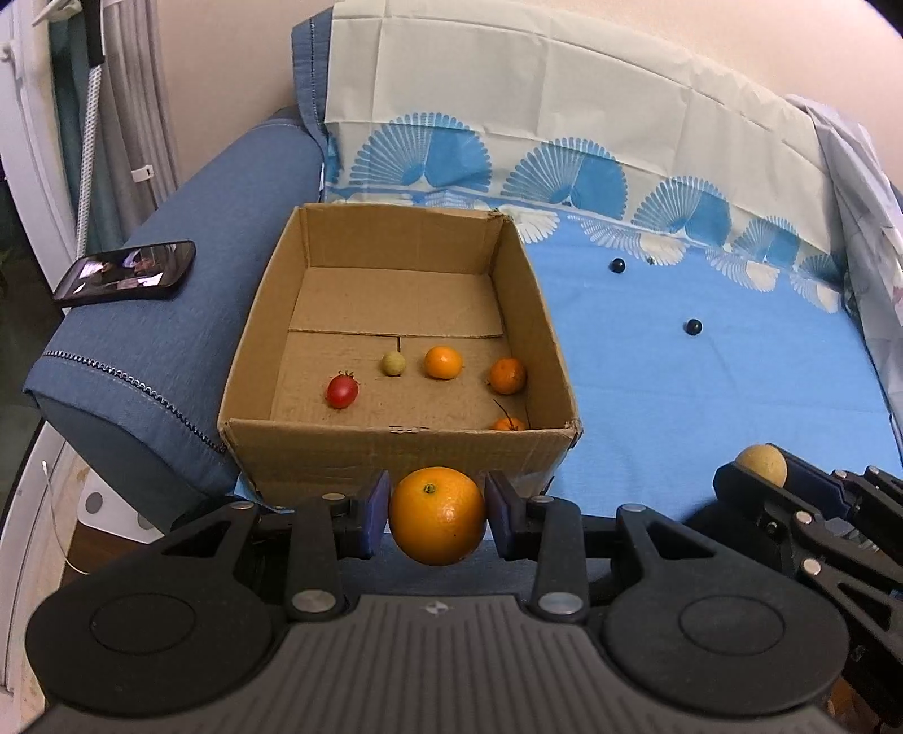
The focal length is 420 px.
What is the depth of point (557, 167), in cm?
73.6
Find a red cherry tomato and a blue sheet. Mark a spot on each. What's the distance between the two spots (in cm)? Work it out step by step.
Red cherry tomato: at (342, 391), depth ≈ 41.3 cm
Blue sheet: at (706, 384), depth ≈ 53.7 cm
Difference in the image plane ≈ 49.6 cm
Depth difference = 53.7 - 41.3 = 12.4 cm
Straight-line distance = sqrt(difference in the image plane^2 + depth difference^2) = sqrt(49.6^2 + 12.4^2) = 51.1 cm
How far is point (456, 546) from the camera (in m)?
0.129
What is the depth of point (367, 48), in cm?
58.7
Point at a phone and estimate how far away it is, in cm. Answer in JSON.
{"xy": [127, 272], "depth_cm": 31.7}
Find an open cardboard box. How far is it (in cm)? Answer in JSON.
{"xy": [395, 452], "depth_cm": 31.5}
